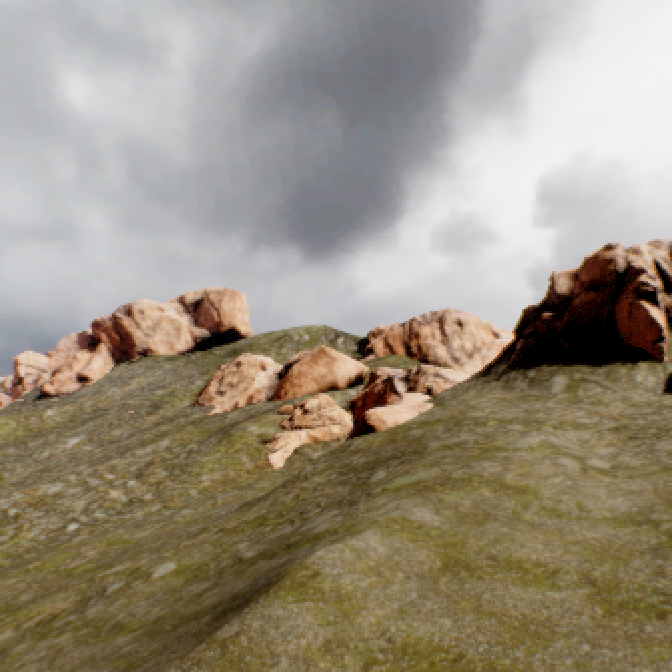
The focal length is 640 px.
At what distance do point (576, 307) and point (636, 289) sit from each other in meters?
2.72

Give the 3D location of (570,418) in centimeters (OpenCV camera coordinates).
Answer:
(785, 289, 2112)

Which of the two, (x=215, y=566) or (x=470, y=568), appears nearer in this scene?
(x=470, y=568)

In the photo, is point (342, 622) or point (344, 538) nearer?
point (342, 622)

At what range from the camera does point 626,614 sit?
9.05 meters

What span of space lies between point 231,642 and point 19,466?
61.7 m

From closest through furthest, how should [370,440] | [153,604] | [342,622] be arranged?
[342,622]
[153,604]
[370,440]

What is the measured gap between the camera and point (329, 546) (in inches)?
480

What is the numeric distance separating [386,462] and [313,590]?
36.8 ft

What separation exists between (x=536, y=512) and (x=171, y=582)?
34.6ft

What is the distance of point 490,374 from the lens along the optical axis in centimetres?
3118

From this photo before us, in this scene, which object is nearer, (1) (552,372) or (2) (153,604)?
(2) (153,604)

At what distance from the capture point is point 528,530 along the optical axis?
12693 mm

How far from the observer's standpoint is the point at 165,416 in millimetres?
70818

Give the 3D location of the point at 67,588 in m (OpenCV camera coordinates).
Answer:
(-9.07, 8.66, 21.06)

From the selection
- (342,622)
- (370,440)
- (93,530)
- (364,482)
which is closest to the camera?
(342,622)

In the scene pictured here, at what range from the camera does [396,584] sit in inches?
429

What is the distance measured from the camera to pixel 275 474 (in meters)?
40.5

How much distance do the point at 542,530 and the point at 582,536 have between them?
784mm

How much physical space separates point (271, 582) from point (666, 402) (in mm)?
15996

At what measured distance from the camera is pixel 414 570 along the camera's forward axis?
11346 mm

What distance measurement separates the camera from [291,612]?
393 inches

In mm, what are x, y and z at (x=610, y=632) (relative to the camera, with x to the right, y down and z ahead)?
(3885, 4239, 8613)
